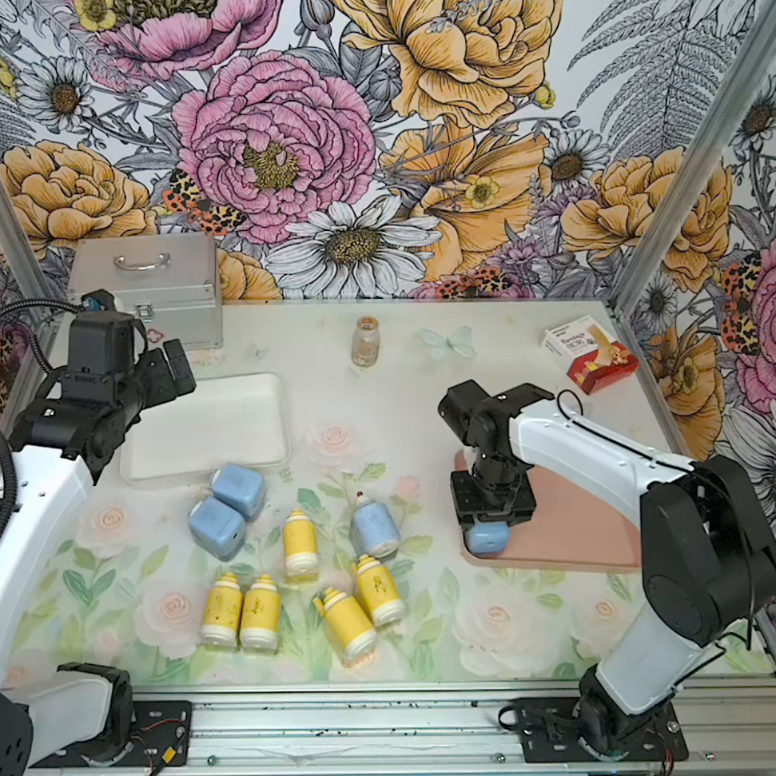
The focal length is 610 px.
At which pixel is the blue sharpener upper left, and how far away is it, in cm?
(241, 491), 89.1 cm
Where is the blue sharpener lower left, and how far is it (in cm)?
(220, 531), 84.8 cm
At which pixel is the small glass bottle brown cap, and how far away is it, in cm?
(365, 344), 113.0 cm
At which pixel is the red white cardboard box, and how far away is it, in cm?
(589, 356), 109.7 cm
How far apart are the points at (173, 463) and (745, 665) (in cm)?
85.8
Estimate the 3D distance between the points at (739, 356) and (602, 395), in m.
0.214
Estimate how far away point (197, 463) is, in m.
0.995
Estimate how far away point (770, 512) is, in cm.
88.9
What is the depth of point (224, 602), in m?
0.782
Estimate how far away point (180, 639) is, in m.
0.831
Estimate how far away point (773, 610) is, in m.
0.884
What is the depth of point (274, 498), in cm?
96.4
